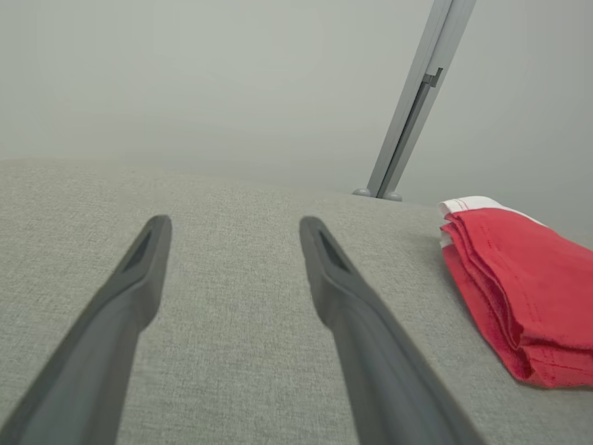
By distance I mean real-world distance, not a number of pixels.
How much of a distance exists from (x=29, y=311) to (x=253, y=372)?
0.15m

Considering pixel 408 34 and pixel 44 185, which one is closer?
pixel 44 185

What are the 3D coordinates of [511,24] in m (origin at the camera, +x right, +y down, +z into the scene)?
(0.376, -0.348, 0.613)

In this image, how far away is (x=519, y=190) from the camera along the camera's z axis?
2.640 feet

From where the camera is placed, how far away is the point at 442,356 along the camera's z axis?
247 millimetres

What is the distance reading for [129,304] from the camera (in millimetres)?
70

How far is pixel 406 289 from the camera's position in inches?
11.79

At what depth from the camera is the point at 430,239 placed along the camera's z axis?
383 mm

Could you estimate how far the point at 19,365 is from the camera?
171 mm

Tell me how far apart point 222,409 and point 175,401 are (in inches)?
1.01

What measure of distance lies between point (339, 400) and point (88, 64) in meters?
0.71

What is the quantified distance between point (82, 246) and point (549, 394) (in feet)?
1.16

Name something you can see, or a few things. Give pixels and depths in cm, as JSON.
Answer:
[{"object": "red garment", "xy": [551, 303], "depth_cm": 26.1}]

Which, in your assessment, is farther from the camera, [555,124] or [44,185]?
[555,124]

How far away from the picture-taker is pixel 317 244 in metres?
0.09

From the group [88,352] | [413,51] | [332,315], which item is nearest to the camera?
[88,352]

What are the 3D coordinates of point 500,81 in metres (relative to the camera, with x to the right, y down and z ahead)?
(0.382, -0.266, 0.668)

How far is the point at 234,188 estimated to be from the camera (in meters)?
0.41
